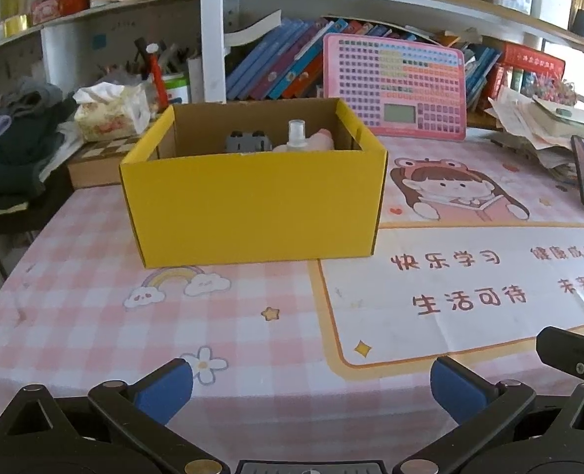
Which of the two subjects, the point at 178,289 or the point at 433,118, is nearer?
the point at 178,289

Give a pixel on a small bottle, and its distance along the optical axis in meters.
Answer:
(297,136), 0.377 meters

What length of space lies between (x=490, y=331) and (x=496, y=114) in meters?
0.591

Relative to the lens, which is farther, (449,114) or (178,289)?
(449,114)

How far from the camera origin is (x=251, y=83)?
0.757m

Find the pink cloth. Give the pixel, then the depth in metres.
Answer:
(262, 336), 0.293 metres

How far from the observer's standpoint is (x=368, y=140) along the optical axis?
35.8 centimetres

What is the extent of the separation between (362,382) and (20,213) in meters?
0.555

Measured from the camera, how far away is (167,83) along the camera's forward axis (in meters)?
0.723

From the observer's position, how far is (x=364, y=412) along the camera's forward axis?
25.3cm

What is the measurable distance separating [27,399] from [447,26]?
106.8cm

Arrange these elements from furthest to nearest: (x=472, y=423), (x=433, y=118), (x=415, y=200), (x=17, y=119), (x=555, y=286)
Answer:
(x=433, y=118)
(x=17, y=119)
(x=415, y=200)
(x=555, y=286)
(x=472, y=423)

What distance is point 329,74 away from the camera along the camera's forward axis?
2.257 ft

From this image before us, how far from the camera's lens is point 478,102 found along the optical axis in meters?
0.787

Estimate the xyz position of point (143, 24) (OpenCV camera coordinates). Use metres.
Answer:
(-0.403, -0.581, 0.827)

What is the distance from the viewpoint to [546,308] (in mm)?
315

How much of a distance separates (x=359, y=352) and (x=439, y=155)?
0.497 meters

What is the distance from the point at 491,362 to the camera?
10.43 inches

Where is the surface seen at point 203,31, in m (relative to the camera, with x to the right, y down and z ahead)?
(-0.170, -0.391, 0.613)
